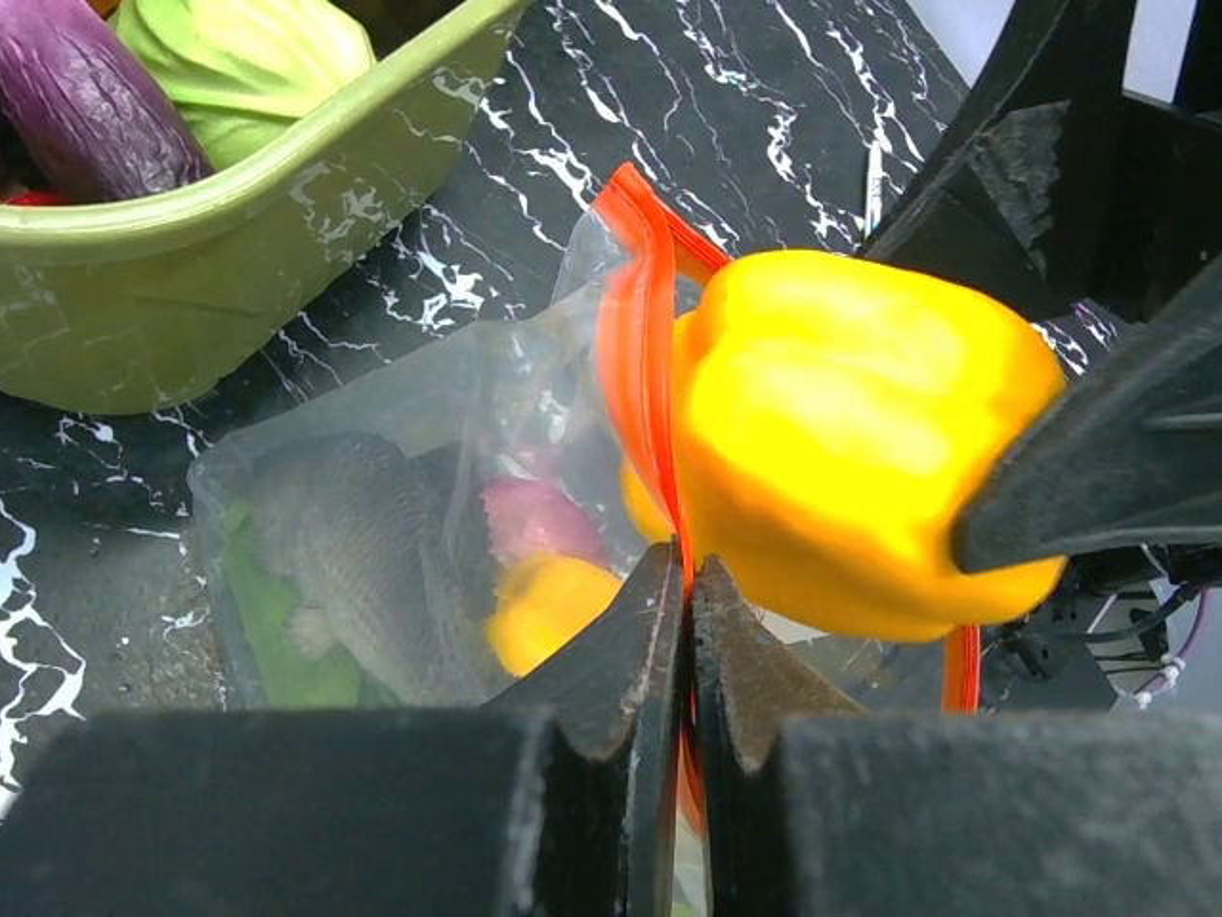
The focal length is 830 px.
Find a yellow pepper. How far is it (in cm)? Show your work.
Location: (865, 381)
Edges: (868, 262), (868, 637)
Size in pixels = 637 - 262 = 375 px
Real size: about 7.0 cm
Distance from the camera = focal length * real size / size in pixels = 830 * 7.0 / 375 = 15.5 cm
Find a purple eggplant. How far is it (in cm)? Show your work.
Location: (84, 104)
Edges: (16, 126), (130, 52)
Size in pixels = sqrt((130 - 16)^2 + (126 - 52)^2) = 136 px
Real size: about 4.0 cm
Distance from the camera = focal length * real size / size in pixels = 830 * 4.0 / 136 = 24.4 cm
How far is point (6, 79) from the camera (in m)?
0.238
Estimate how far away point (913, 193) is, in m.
0.183
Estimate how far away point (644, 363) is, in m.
0.144
